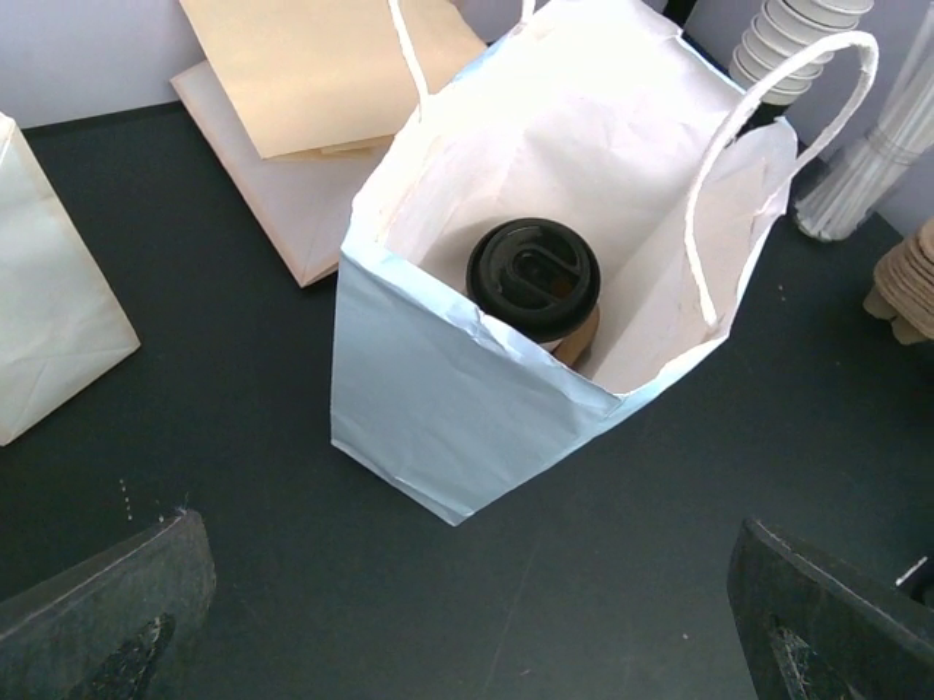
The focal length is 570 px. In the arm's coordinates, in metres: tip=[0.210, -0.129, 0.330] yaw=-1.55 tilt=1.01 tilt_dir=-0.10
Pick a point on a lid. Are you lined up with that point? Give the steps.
Lid: pixel (533, 270)
Going straight down, the gripper lands at: (376, 662)
Offset right in the image ~ 0.074 m
Offset up in the image ~ 0.222 m
Image right, in the arm's axes = (cos(yaw), sin(yaw)) = (cos(-1.55), sin(-1.55)) = (0.021, -1.000)
Image up, in the arm's axes = (-sin(yaw), cos(yaw)) = (1.000, 0.021)
Move = offset right * image right + offset up * image up = 0.074 * (0.021, -1.000) + 0.222 * (1.000, 0.021) = (0.224, -0.069) m
Target = tip + move = (0.210, -0.129) + (0.224, -0.069) = (0.434, -0.198) m
Length of the move = sqrt(0.224**2 + (-0.069)**2) = 0.234 m
Lined up (within 0.02 m)? 0.234 >= 0.02, so no
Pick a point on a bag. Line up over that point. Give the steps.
Bag: pixel (591, 123)
Going straight down, the gripper lands at: (376, 662)
Offset right in the image ~ 0.093 m
Offset up in the image ~ 0.282 m
Image right, in the arm's axes = (cos(yaw), sin(yaw)) = (cos(-1.55), sin(-1.55)) = (0.021, -1.000)
Image up, in the arm's axes = (-sin(yaw), cos(yaw)) = (1.000, 0.021)
Move = offset right * image right + offset up * image up = 0.093 * (0.021, -1.000) + 0.282 * (1.000, 0.021) = (0.284, -0.087) m
Target = tip + move = (0.210, -0.129) + (0.284, -0.087) = (0.494, -0.216) m
Length of the move = sqrt(0.284**2 + (-0.087)**2) = 0.297 m
Lined up already (within 0.02 m)? 0.297 >= 0.02, so no
